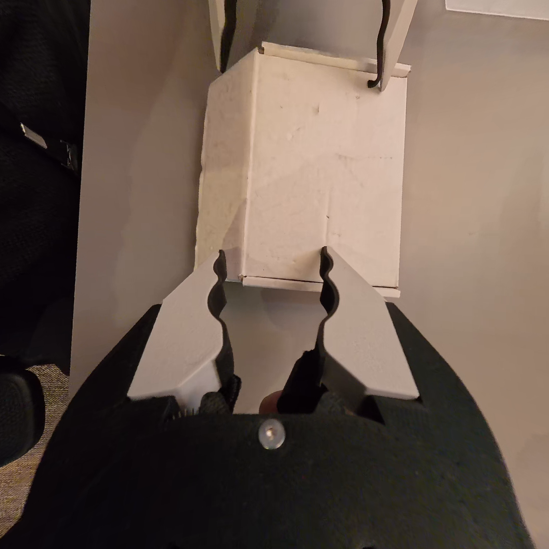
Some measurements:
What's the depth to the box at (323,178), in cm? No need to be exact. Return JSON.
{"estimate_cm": 15}
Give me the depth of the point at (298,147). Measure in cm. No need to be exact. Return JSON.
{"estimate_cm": 15}
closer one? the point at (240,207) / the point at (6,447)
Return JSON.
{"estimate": "point at (240,207)"}
